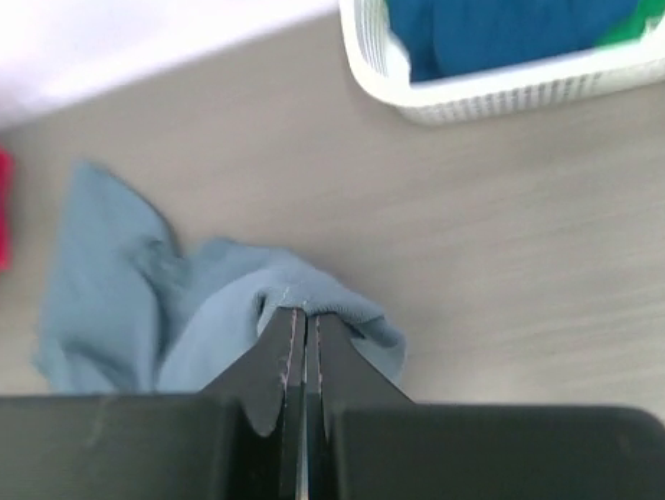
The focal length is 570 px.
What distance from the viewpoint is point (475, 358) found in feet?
1.66

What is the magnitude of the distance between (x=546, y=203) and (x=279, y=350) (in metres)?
0.47

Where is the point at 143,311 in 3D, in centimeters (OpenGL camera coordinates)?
(-20.9, -6.8, -61.6)

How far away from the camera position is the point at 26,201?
2.450 feet

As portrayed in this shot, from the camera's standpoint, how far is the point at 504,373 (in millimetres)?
493

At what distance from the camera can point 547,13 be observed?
0.49m

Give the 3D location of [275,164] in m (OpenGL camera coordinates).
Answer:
(-0.065, 0.096, -0.636)

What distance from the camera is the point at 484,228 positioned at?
0.54 m

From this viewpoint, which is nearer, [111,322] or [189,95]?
[111,322]

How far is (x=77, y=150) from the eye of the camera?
0.74m

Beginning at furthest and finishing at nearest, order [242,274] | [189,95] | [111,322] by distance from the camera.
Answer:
[189,95], [111,322], [242,274]

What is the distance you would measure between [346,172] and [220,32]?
266 millimetres

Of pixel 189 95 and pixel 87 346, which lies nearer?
pixel 87 346

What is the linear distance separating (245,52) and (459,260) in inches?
15.04

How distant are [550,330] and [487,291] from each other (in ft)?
0.21

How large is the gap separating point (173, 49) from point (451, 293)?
0.48m

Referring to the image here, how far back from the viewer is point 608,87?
522 millimetres

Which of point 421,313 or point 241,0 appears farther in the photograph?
point 241,0

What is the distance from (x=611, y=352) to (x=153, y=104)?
1.954 feet

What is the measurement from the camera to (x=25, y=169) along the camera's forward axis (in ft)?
2.52

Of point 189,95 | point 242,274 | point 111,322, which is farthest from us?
point 189,95

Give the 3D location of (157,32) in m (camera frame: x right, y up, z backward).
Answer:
(-0.218, 0.271, -0.691)

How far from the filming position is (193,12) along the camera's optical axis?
0.67 meters
